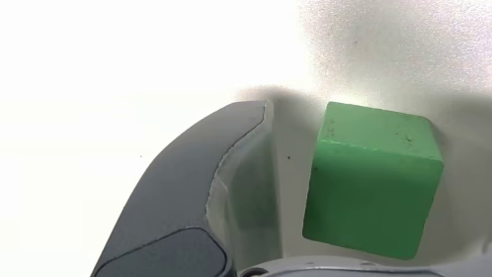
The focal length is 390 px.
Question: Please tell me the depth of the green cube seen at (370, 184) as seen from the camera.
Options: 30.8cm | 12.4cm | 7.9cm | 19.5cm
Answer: 12.4cm

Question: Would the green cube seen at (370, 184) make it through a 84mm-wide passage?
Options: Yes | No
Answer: Yes

